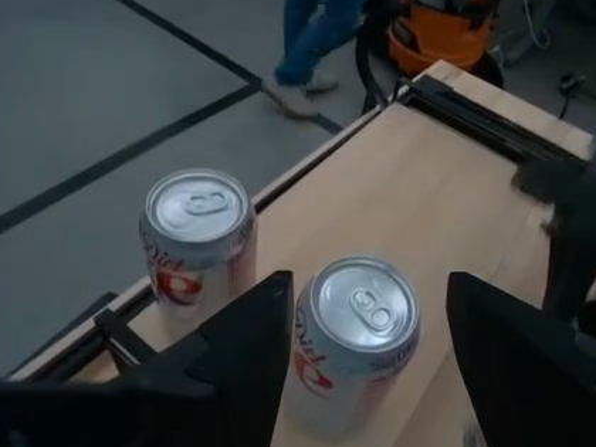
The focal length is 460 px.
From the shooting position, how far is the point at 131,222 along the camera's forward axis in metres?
1.614

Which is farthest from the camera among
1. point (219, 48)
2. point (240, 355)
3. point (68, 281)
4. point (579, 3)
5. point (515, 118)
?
point (579, 3)

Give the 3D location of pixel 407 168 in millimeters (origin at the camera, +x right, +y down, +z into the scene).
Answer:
(115, -58, 472)

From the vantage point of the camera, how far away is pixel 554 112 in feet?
7.891

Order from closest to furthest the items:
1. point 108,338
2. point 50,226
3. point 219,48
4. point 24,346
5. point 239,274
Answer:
point 239,274 < point 108,338 < point 24,346 < point 50,226 < point 219,48

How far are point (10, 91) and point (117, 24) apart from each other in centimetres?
68.6

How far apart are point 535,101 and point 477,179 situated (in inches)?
93.20

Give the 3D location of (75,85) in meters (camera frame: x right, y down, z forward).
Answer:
(-0.964, -0.601, 2.055)

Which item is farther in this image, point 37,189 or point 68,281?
point 37,189

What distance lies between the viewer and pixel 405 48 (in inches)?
88.73

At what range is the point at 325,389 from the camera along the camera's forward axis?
0.772 feet

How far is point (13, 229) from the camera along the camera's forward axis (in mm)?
1548

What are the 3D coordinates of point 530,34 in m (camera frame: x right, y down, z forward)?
(1.445, -1.177, 2.727)

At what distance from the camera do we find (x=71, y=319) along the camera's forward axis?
136.9 cm

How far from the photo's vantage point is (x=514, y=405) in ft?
0.243

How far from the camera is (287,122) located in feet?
6.779

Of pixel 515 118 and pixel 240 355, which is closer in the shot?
pixel 240 355

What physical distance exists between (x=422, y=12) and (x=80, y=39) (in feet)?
5.451

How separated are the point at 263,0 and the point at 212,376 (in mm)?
3063

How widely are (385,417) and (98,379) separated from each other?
288 mm

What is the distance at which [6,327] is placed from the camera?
52.70 inches

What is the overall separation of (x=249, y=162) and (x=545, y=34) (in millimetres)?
2229

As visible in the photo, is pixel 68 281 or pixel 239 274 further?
pixel 68 281
